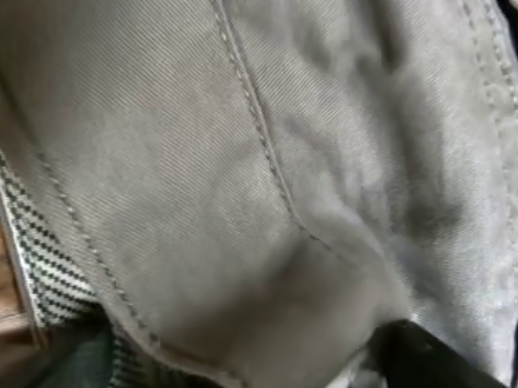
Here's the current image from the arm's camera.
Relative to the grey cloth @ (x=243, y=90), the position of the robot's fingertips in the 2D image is lower.
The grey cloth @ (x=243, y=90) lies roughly 5 cm from the fingertips.
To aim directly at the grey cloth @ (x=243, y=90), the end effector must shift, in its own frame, up.
